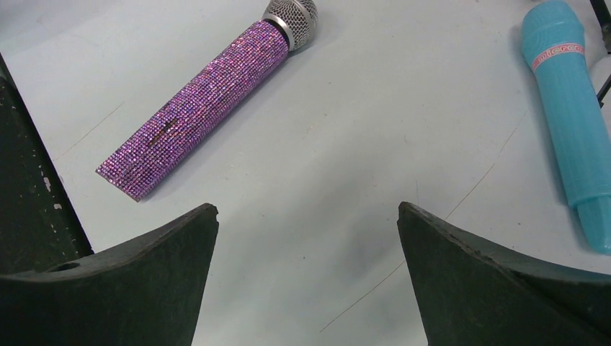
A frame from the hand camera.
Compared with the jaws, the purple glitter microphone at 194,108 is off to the left.
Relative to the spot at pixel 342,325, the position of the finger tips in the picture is higher.
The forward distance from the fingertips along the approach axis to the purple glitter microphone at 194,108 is 10.6 cm.
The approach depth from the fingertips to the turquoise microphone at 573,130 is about 9.6 cm.
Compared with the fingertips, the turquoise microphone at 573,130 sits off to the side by 20.6 cm right.
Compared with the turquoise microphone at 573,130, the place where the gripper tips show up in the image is lower.
